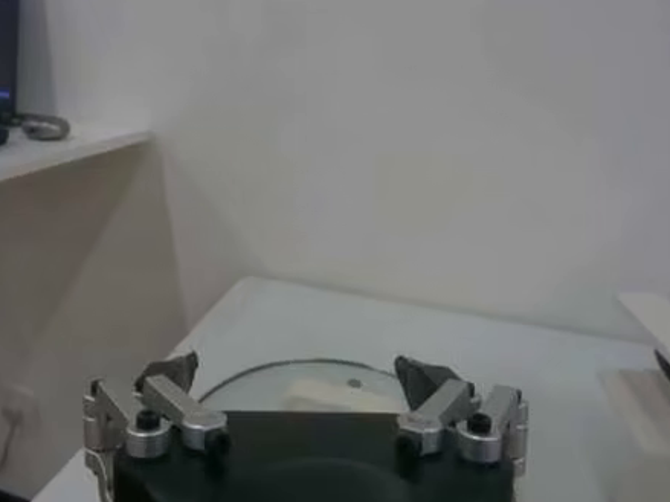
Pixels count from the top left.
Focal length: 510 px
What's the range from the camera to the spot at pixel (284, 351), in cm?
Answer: 57.1 cm
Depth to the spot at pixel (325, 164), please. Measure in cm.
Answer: 68.3 cm
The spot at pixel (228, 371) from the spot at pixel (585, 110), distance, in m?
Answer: 0.498 m
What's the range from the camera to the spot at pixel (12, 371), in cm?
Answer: 93.4 cm
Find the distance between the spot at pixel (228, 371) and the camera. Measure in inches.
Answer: 20.6 in
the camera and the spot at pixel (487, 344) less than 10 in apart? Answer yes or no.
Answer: No
